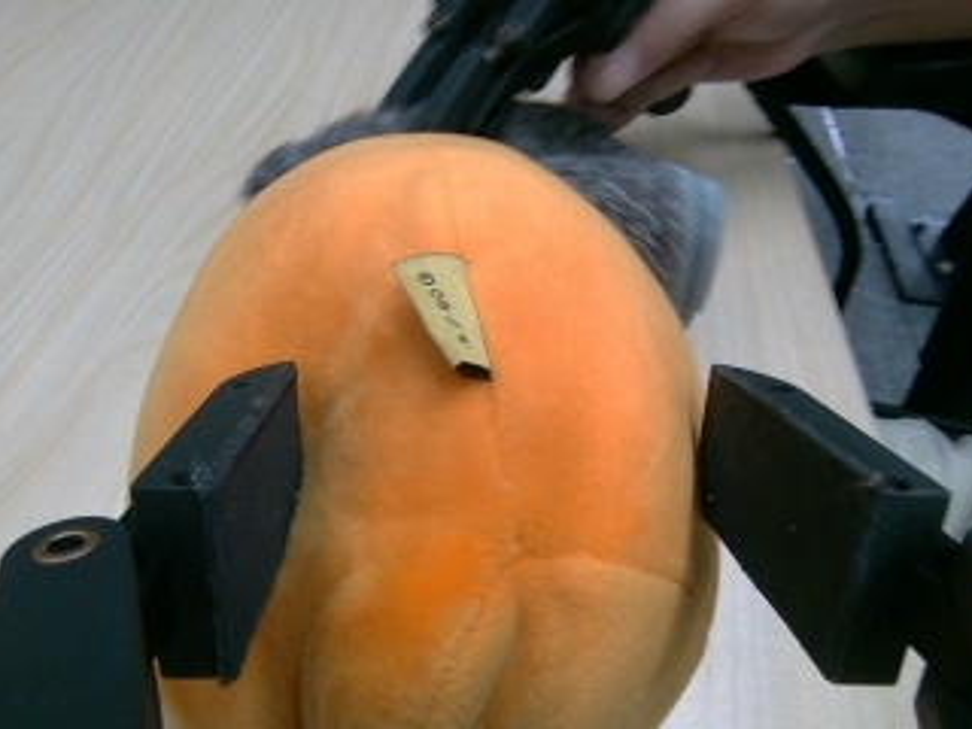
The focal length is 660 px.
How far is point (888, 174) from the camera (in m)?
1.441
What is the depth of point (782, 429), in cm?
7.9
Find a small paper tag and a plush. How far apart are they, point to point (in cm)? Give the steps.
Small paper tag: at (444, 311), depth ≈ 9.0 cm
Plush: at (438, 487), depth ≈ 8.8 cm
Gap across the image ≈ 2.4 cm
Depth gap = 9.0 − 8.8 = 0.2 cm
Distance = √(gap across the image² + depth gap²) = √(2.4² + 0.2²) = 2.4 cm
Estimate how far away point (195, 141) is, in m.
0.317
